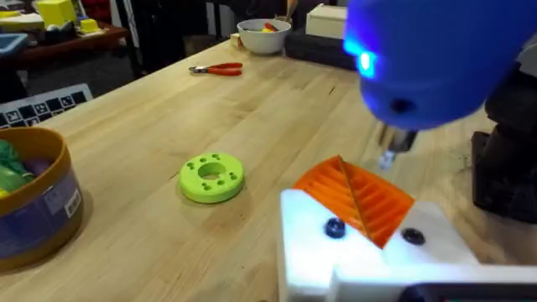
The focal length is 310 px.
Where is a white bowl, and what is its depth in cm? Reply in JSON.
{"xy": [264, 36], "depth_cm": 81.1}
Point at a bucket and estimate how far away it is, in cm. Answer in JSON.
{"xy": [29, 201], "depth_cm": 28.5}
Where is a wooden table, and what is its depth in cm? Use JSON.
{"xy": [277, 118], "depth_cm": 58.0}
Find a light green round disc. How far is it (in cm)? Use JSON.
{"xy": [211, 178], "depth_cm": 43.4}
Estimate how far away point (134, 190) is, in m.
0.418
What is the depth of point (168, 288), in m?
0.303
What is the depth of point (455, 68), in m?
0.068
